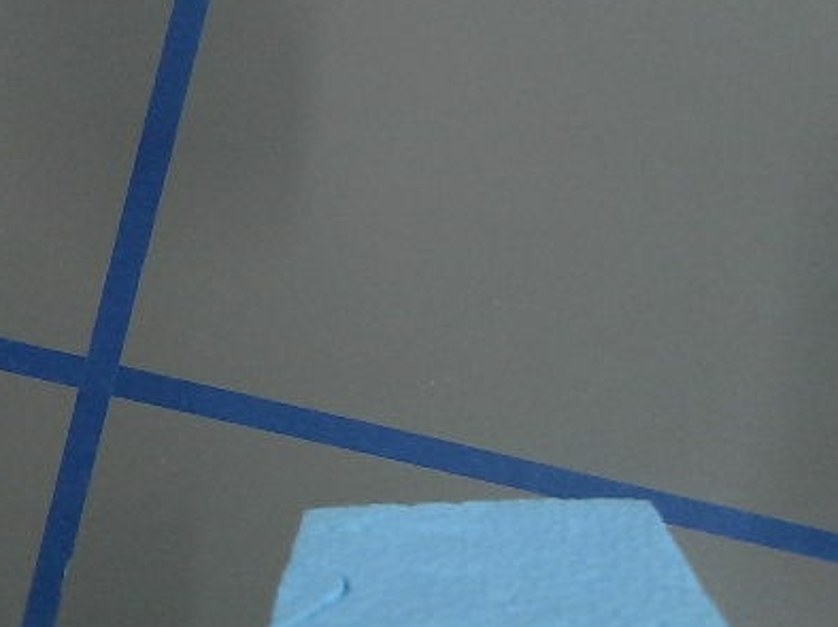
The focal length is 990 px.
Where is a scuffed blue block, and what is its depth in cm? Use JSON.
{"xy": [547, 617], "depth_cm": 8.7}
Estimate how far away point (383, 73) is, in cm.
30.4
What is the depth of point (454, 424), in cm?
31.6
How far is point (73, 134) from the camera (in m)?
0.297
